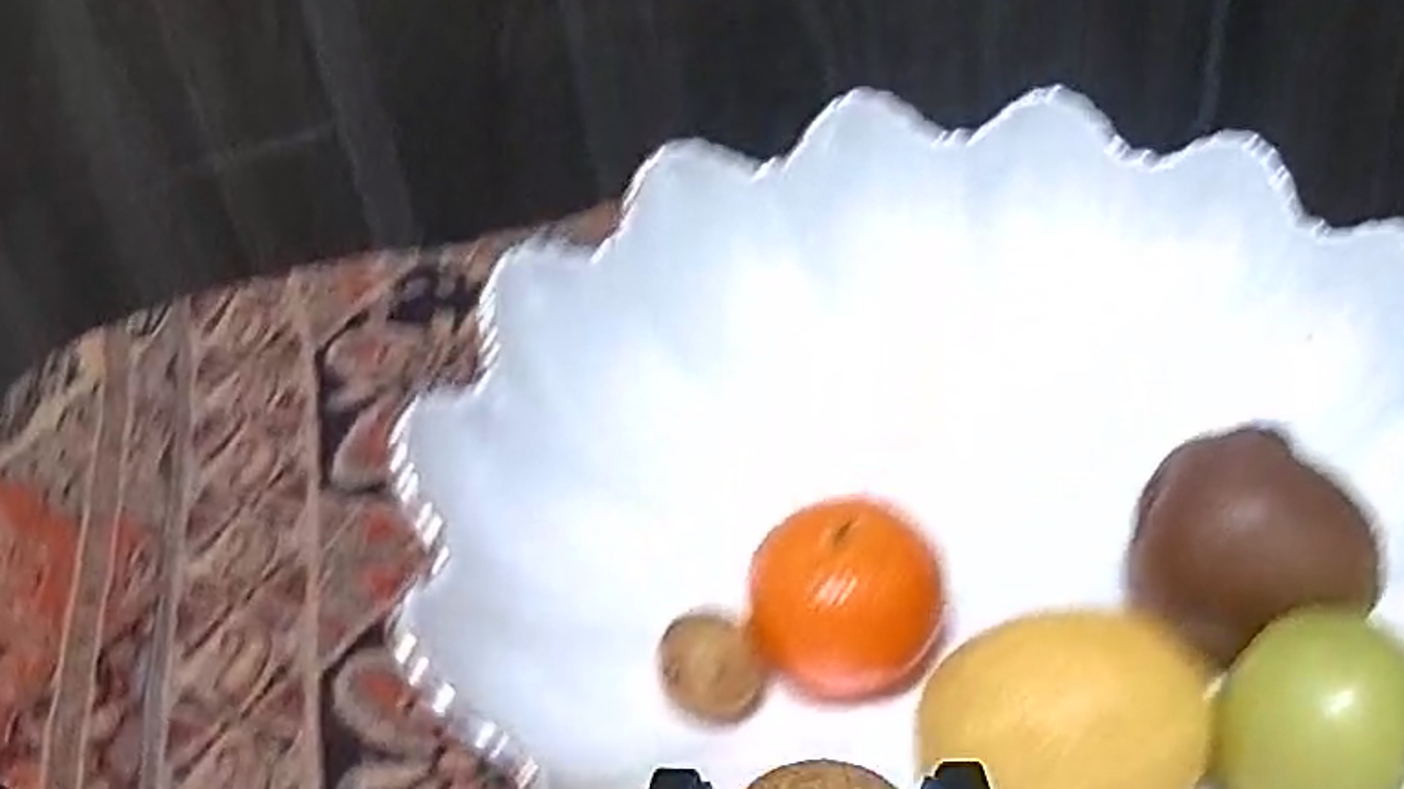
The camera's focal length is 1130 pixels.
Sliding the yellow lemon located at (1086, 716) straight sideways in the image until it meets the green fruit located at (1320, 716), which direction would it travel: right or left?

right

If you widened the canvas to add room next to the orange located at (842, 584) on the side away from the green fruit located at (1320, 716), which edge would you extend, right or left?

left

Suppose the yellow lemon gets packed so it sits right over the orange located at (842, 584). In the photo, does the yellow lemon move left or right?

left

